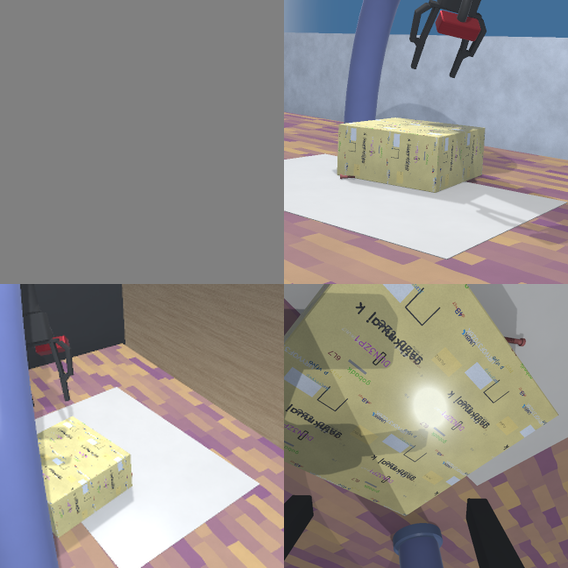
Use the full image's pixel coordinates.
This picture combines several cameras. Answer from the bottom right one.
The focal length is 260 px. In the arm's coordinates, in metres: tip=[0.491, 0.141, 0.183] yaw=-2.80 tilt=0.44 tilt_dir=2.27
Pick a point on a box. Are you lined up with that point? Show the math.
Box: at (390, 392)
Spot straight below the gripper: (380, 386)
Offset right in the picture ≈ 0.007 m
Offset up in the picture ≈ -0.006 m
Picture right, in the arm's axes = (cos(yaw), sin(yaw)) = (cos(-2.80), sin(-2.80)) = (-0.942, -0.335)
Picture up, in the arm's axes = (-sin(yaw), cos(yaw)) = (0.335, -0.942)
Move = offset right × picture right + offset up × picture up = 0.007 × (-0.942, -0.335) + (-0.006) × (0.335, -0.942) = (-0.009, 0.003) m
New position = tip + move = (0.491, 0.141) + (-0.009, 0.003) = (0.482, 0.144) m
Length of the move = √((-0.009)² + 0.003²) = 0.009 m
Lined up (within 0.02 m)? 0.009 < 0.02, so yes
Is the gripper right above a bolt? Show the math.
Bolt: at (516, 341)
Spot straight below the gripper: (380, 386)
Offset right in the picture ≈ 0.133 m
Offset up in the picture ≈ -0.007 m (measured in the arm's xy plane; from this camera angle, the point appears above the landing spot)
Picture right, in the arm's axes = (cos(yaw), sin(yaw)) = (cos(-2.80), sin(-2.80)) = (-0.942, -0.335)
Picture up, in the arm's axes = (-sin(yaw), cos(yaw)) = (0.335, -0.942)
Move = offset right × picture right + offset up × picture up = 0.133 × (-0.942, -0.335) + (-0.007) × (0.335, -0.942) = (-0.128, -0.038) m
New position = tip + move = (0.491, 0.141) + (-0.128, -0.038) = (0.363, 0.103) m
Length of the move = √((-0.128)² + (-0.038)²) = 0.134 m
Lined up (within 0.02 m)? 0.134 ≥ 0.02, so no
